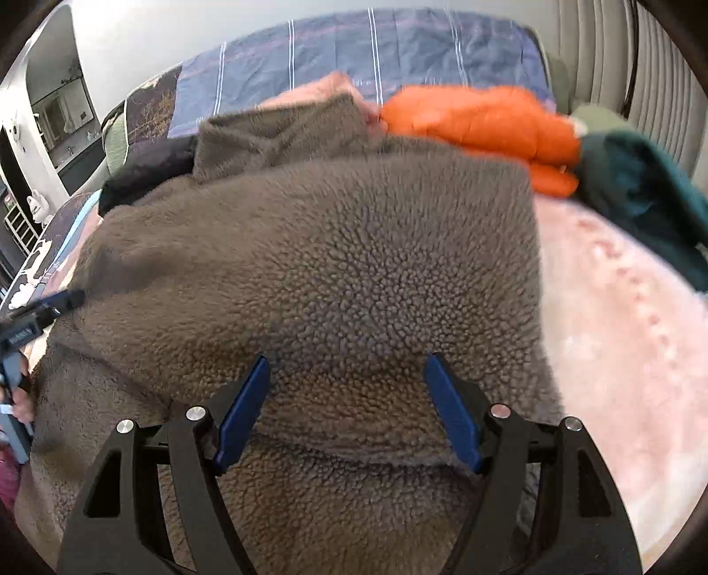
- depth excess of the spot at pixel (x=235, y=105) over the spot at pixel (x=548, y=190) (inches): 22.7
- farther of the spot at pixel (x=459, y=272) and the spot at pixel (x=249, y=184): spot at pixel (x=249, y=184)
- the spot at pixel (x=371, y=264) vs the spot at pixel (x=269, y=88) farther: spot at pixel (x=269, y=88)
